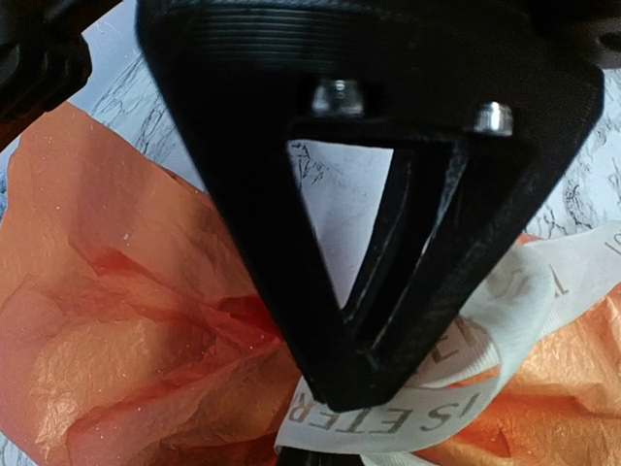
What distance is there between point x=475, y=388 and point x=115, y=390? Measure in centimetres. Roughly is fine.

The distance is about 15 cm.

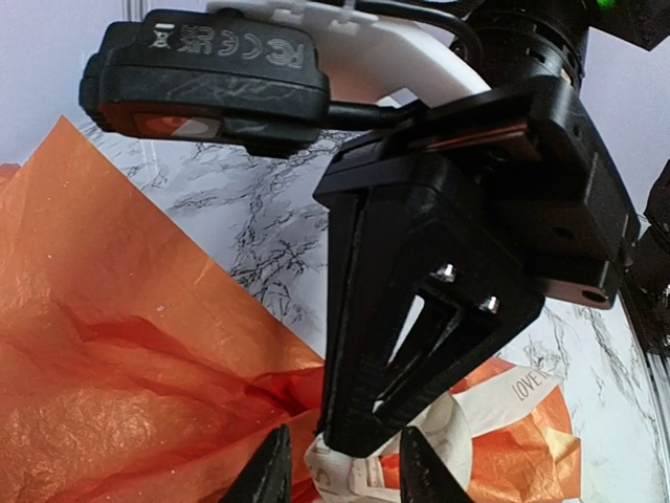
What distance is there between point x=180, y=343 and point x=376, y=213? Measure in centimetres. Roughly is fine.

The distance is about 11 cm.

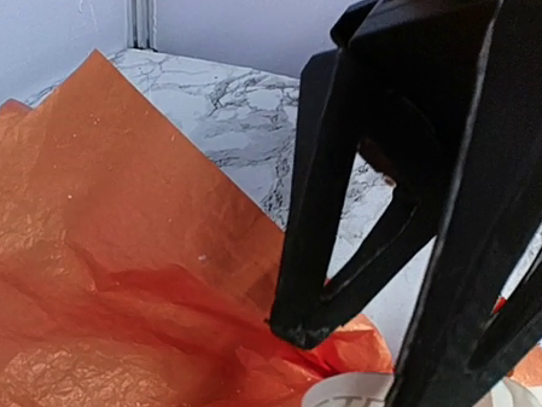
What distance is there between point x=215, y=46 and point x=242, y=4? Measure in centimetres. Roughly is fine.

The distance is about 8 cm.

